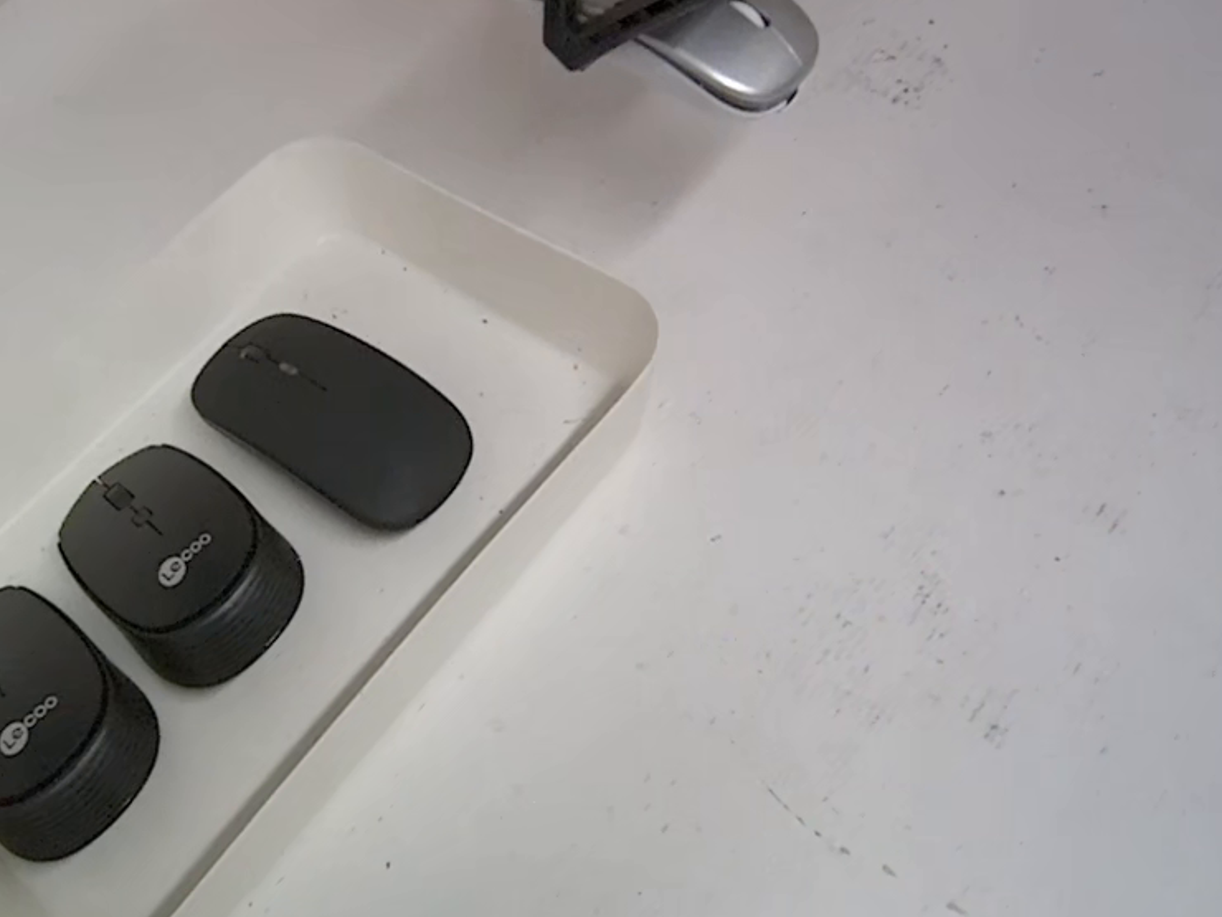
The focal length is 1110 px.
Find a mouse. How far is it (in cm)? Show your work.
Pixel: (294, 389)
Edges: (296, 477), (380, 350)
Size in pixels = √((380 - 296)² + (477 - 350)²) = 152 px
Physical size ≈ 5.6 cm
Distance from the camera = focal length × physical size / size in pixels = 1110 × 5.6 / 152 = 40.9 cm
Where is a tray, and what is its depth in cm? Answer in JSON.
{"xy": [337, 238], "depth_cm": 46.7}
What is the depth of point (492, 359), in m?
0.42
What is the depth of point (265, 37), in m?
0.55
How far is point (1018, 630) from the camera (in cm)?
33.7
